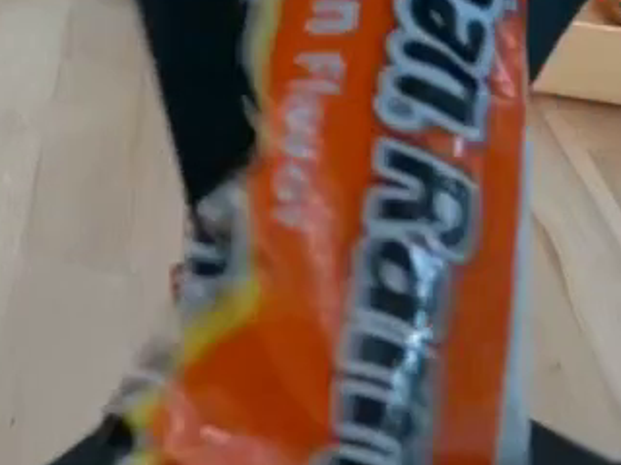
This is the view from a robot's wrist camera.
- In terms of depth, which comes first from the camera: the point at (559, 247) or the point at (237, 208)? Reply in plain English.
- The point at (237, 208), I think.
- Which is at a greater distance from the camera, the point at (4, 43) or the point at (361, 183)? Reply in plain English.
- The point at (4, 43) sits farther back.
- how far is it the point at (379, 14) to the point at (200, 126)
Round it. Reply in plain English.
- About 0.02 metres.
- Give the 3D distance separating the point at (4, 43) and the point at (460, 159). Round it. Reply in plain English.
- 0.34 metres
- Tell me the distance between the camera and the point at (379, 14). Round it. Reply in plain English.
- Estimated at 0.07 metres.
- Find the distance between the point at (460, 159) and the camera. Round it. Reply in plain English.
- Roughly 0.07 metres from the viewpoint.
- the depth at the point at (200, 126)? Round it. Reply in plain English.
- It's 0.07 metres away.
